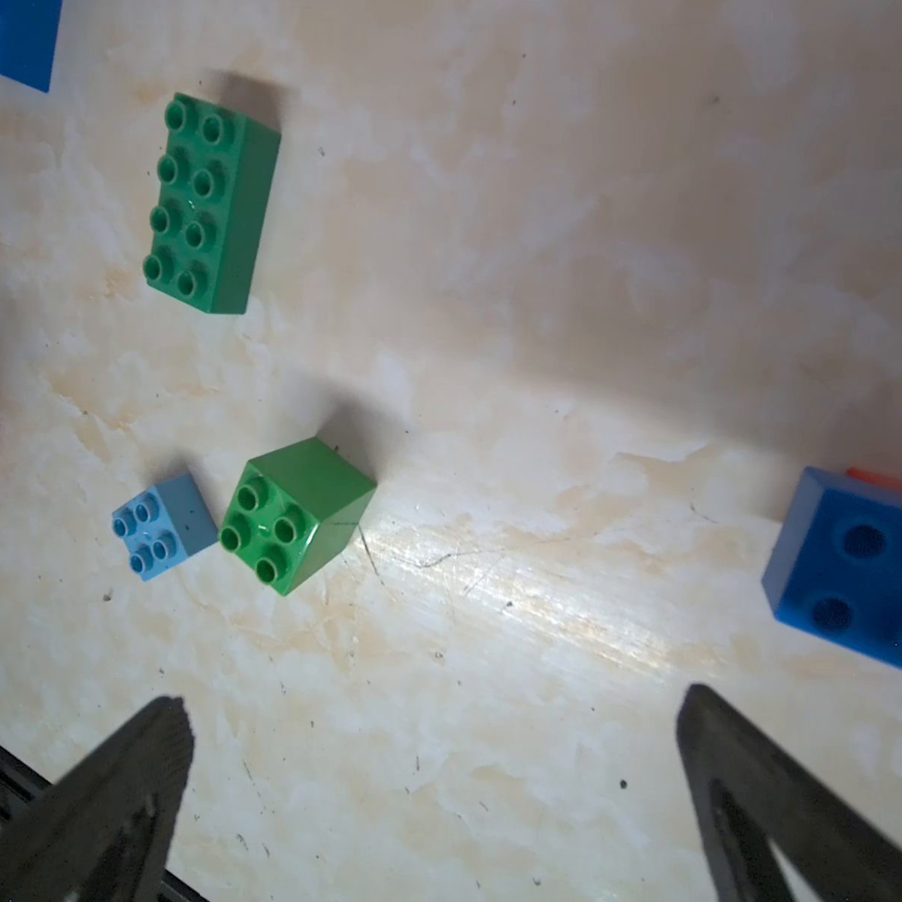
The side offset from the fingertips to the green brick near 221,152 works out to 3 in to the left.
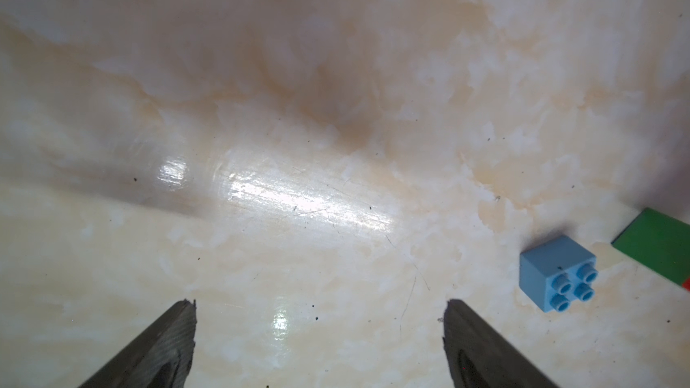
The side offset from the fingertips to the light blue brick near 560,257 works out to 6 in to the right.
